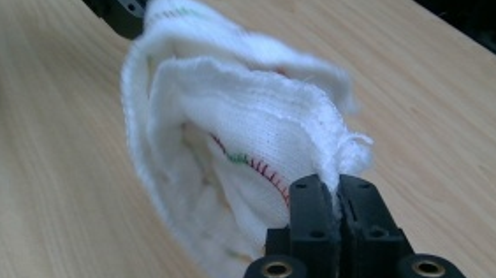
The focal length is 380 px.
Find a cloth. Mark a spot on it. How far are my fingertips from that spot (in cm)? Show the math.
Where the fingertips would meet: pixel (328, 208), depth ≈ 11.2 cm
Cloth: pixel (234, 102), depth ≈ 13.7 cm
Forward = object depth - fingertip depth = 13.7 - 11.2 = 2.5 cm
Right of the fingertips ≈ -3.1 cm
Down from the fingertips ≈ -3.6 cm
Distance = sqrt(forward^2 + right^2 + down^2) = sqrt(2.5^2 + (-3.1)^2 + (-3.6)^2) = 5.4 cm
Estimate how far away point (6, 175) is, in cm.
21.5
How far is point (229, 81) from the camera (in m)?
0.13
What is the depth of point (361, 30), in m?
0.41
